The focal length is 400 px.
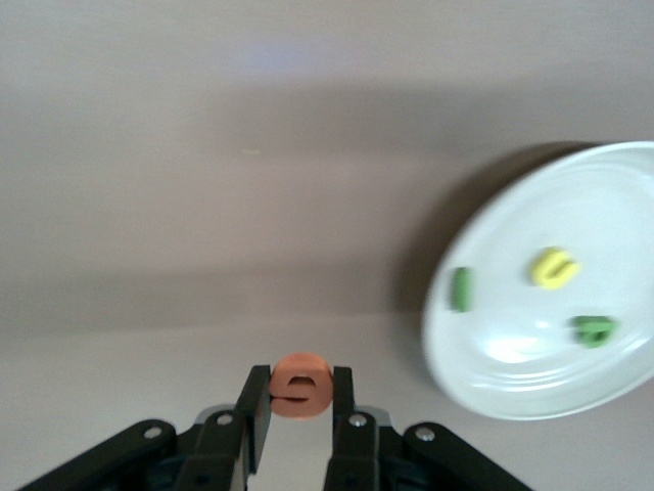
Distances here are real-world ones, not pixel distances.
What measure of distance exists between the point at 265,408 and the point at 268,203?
10.9 centimetres

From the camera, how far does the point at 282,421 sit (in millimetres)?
287

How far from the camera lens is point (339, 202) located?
22.0 cm

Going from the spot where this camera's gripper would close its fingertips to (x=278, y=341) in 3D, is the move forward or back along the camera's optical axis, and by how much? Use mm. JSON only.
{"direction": "forward", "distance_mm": 92}

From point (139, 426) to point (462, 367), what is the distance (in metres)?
0.217

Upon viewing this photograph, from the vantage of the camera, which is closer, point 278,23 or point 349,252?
point 278,23

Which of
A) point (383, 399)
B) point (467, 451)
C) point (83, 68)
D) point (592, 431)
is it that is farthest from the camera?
point (592, 431)

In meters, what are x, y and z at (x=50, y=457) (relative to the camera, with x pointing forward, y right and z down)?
(0.273, -0.194, 0.147)

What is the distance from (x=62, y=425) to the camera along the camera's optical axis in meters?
0.262

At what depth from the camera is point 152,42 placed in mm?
176

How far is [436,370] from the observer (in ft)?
0.824

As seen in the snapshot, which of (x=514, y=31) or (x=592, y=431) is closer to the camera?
(x=514, y=31)

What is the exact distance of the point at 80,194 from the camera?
20.0cm

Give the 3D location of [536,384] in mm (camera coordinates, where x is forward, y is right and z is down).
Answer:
(290, 153, 101)

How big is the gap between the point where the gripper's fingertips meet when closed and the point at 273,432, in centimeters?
15.1

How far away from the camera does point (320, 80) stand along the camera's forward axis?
0.629ft

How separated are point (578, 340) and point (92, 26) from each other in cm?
34.4

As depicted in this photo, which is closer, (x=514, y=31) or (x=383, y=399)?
(x=514, y=31)

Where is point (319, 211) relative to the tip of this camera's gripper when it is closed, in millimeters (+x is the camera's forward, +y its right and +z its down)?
(57, 5, -80)

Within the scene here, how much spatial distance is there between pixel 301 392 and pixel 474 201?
148 mm

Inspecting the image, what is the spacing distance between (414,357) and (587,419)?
181mm

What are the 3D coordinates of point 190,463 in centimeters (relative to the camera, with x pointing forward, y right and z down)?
(9.2, -3.3, 5.1)

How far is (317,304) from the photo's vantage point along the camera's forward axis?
0.247 metres

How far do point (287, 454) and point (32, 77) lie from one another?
286mm

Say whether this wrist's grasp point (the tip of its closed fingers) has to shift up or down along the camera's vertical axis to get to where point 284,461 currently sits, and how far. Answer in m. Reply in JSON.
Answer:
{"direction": "down", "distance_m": 0.108}

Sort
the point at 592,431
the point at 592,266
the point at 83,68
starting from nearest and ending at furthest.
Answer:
the point at 83,68, the point at 592,266, the point at 592,431

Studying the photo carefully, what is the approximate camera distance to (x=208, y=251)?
222mm
